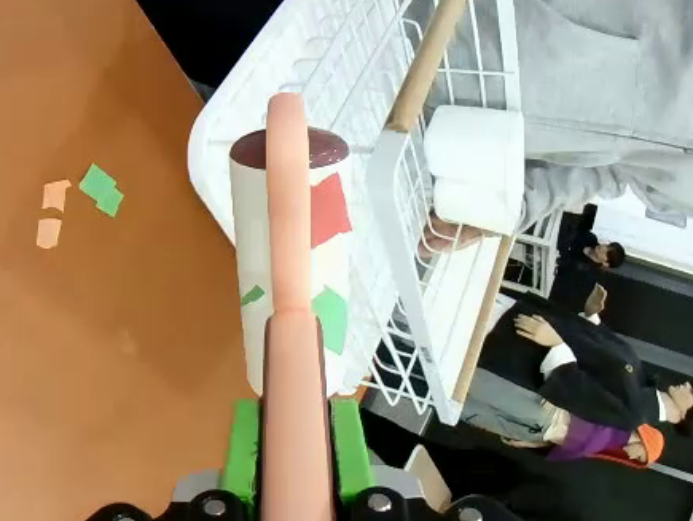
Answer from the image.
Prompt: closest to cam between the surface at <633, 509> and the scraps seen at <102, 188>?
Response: The closer one is the scraps seen at <102, 188>.

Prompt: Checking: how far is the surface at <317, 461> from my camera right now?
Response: About 11.6 centimetres.

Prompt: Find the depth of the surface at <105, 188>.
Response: Looks like 43.4 centimetres.

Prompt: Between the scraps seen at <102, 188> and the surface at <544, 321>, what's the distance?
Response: Just about 181.5 centimetres.

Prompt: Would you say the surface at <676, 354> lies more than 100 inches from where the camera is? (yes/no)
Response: Yes

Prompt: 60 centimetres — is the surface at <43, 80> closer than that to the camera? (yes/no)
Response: Yes

